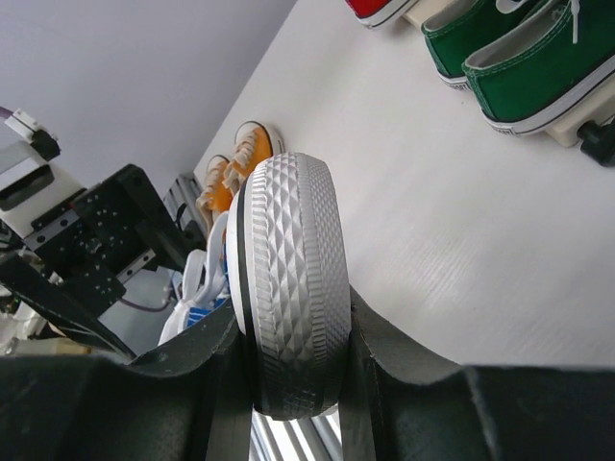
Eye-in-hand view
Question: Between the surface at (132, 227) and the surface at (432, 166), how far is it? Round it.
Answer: 30 cm

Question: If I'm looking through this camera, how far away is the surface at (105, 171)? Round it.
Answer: 85 cm

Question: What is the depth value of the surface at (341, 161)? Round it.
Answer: 50 cm

